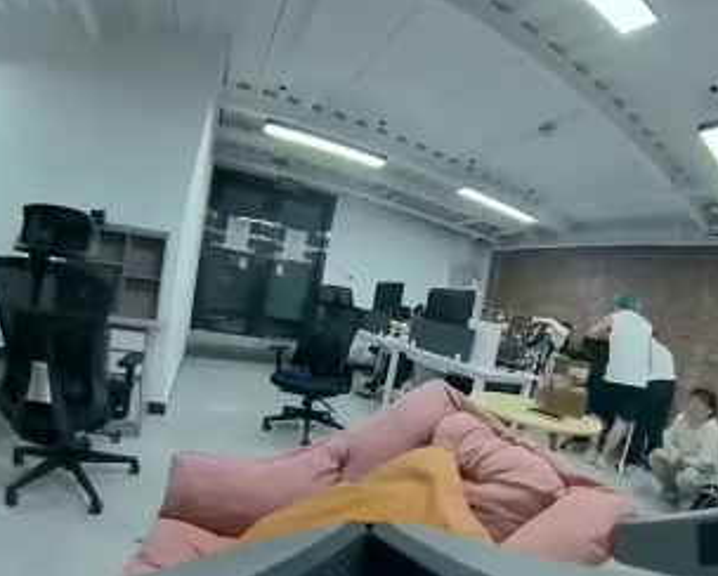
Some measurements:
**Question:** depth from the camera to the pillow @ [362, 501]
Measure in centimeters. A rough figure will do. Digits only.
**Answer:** 44

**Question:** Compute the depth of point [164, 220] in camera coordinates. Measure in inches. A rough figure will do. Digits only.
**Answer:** 90

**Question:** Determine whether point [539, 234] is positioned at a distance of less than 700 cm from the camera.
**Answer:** yes

